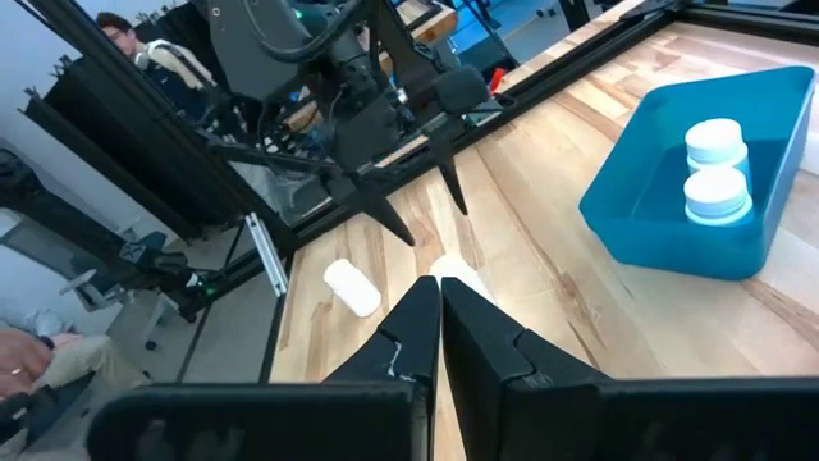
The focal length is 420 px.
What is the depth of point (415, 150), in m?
0.757
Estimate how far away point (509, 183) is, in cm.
55.7
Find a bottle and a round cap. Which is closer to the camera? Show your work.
Bottle: at (718, 197), depth ≈ 28.4 cm
Round cap: at (714, 135), depth ≈ 32.2 cm
Depths: 28.4 < 32.2
Answer: bottle
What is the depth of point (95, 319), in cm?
281.5
